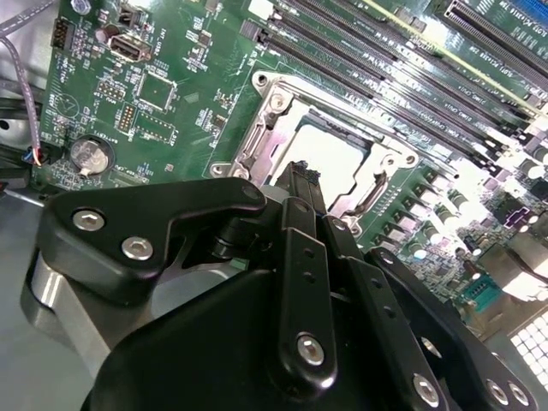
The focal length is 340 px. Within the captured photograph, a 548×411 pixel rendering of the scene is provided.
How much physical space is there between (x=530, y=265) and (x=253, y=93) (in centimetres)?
19.2

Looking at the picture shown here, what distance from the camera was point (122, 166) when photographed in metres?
0.194

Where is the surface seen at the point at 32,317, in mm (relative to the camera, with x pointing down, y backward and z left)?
(27, -78, 56)

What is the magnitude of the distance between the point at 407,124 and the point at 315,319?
0.140m

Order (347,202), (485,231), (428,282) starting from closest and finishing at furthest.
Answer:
(347,202) < (485,231) < (428,282)

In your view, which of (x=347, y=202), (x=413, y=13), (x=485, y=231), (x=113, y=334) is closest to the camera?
(x=113, y=334)

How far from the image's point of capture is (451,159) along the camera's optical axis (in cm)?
19.2

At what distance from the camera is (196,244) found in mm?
108

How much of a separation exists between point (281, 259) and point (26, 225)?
0.538 feet

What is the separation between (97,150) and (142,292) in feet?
0.450

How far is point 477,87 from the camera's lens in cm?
17.0

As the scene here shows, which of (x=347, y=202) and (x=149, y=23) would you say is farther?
(x=347, y=202)

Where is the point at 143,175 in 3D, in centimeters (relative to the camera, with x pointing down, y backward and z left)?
(-1.6, -19.7, 7.5)

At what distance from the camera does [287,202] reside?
12.3cm

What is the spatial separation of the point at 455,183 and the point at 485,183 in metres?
0.019

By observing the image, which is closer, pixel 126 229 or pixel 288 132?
pixel 126 229

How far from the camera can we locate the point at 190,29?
0.518 ft

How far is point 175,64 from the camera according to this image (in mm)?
166

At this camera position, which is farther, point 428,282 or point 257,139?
point 428,282

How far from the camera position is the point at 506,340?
0.712 feet

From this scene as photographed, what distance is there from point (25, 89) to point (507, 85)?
0.231 meters

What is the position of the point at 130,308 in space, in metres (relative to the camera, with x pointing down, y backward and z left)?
(0.023, -0.073, 0.031)

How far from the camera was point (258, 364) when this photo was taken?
2.60 inches
